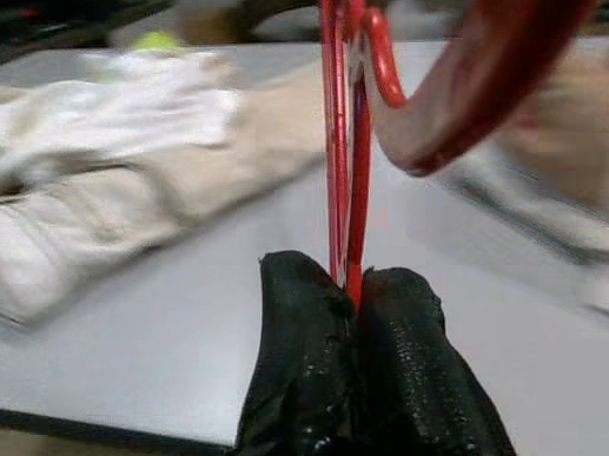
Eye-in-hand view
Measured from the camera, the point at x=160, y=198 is 292 mm away.
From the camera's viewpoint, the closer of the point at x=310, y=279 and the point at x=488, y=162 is the point at x=310, y=279.
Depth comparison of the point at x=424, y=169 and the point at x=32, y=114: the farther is the point at x=32, y=114.
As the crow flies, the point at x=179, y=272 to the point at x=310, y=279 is 201 mm.
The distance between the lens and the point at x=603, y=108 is 242 mm.
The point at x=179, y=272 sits 270 mm from the camera.
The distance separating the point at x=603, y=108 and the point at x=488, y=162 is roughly 66 mm.
